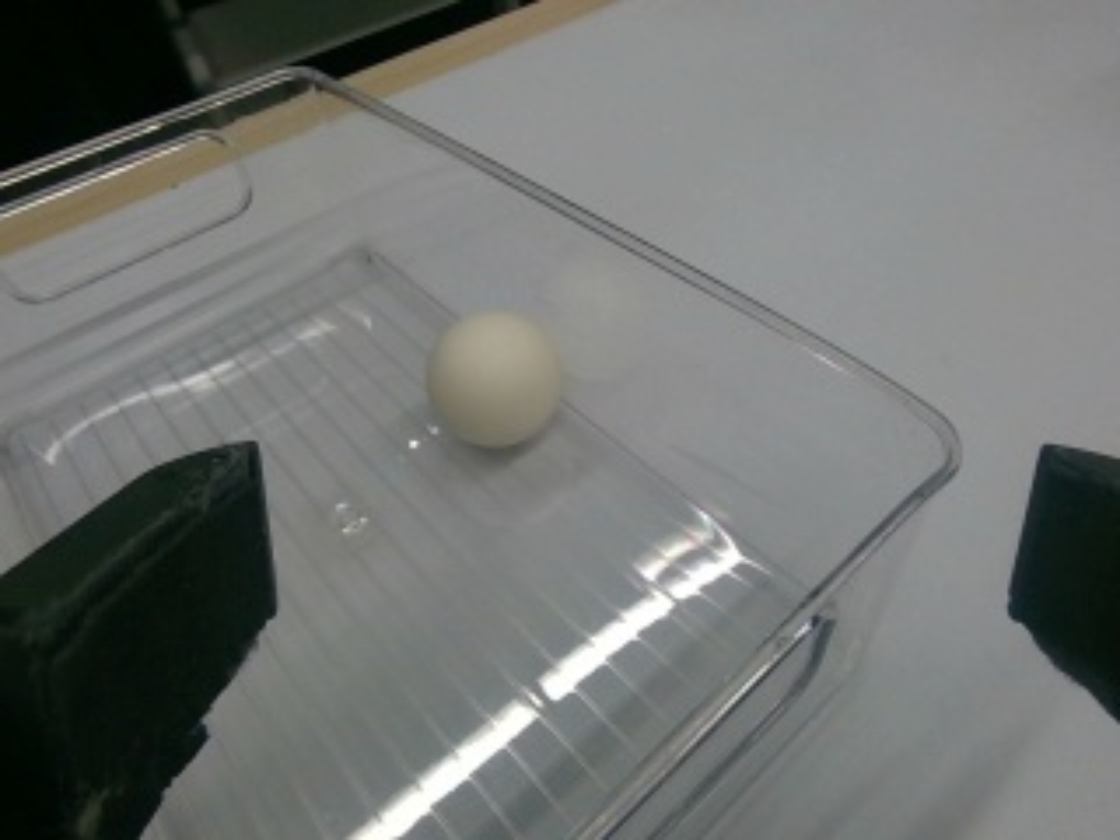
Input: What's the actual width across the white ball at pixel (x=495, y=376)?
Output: 4.0 centimeters wide.
